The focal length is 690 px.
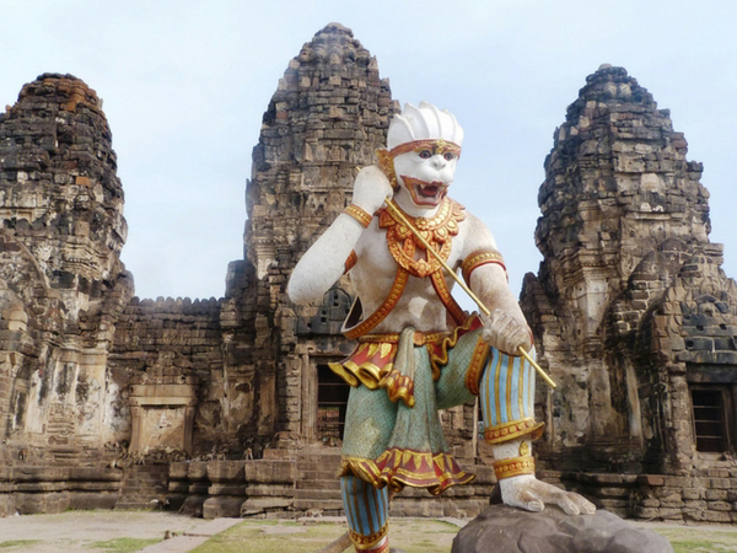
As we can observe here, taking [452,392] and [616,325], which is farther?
[616,325]

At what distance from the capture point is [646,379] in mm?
13594

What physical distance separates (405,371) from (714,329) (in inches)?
450

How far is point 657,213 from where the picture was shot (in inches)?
641

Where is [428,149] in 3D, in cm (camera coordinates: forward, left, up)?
(391, -34, 72)

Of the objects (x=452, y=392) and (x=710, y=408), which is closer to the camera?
(x=452, y=392)

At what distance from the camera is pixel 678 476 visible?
12.1m

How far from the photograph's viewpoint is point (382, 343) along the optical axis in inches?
153

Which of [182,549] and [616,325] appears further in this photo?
[616,325]

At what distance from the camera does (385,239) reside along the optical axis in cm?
396

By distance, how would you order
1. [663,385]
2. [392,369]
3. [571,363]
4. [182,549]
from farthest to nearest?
1. [571,363]
2. [663,385]
3. [182,549]
4. [392,369]

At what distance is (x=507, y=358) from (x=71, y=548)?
5.13 meters

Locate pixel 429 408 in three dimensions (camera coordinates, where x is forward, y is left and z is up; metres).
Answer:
(3.68, -0.32, -0.70)

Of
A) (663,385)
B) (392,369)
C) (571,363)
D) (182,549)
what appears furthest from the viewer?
(571,363)

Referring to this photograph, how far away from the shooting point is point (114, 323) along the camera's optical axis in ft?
54.7

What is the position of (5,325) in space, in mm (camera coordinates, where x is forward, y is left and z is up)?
(13539, 7110, -950)

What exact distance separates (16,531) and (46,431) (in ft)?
22.1

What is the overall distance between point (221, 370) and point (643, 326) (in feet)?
31.4

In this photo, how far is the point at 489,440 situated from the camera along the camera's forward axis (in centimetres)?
344

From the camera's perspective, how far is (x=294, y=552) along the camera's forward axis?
18.6 feet

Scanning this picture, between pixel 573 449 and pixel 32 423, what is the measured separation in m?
11.8

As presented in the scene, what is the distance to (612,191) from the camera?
16656 mm

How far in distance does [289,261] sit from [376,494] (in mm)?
12102
